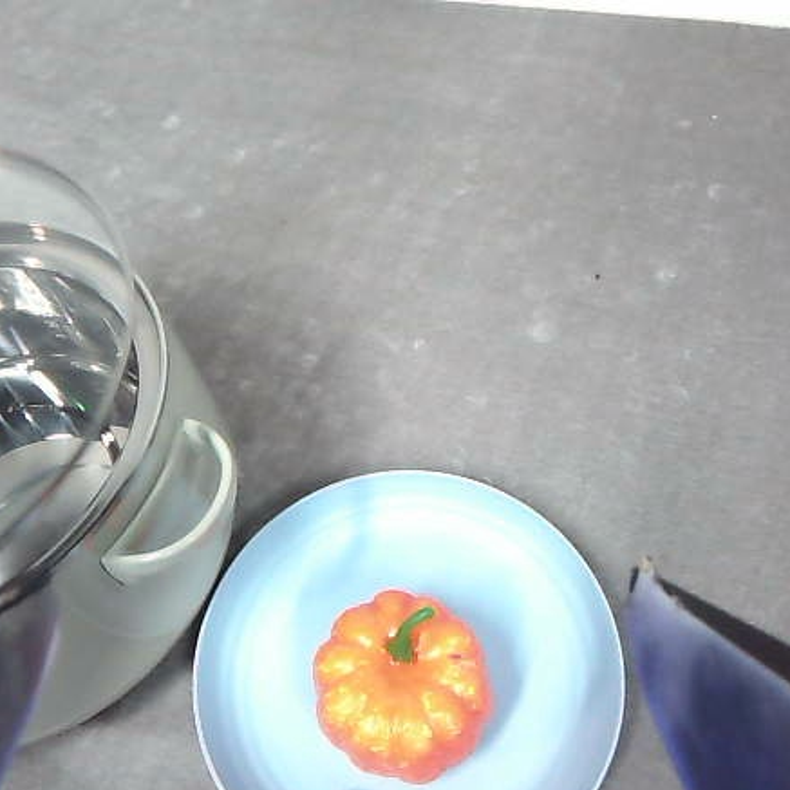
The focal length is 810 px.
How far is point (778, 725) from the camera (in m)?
0.094
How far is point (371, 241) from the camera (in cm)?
56.5
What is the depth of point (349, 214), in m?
0.583
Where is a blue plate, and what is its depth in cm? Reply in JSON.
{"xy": [449, 537], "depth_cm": 43.0}
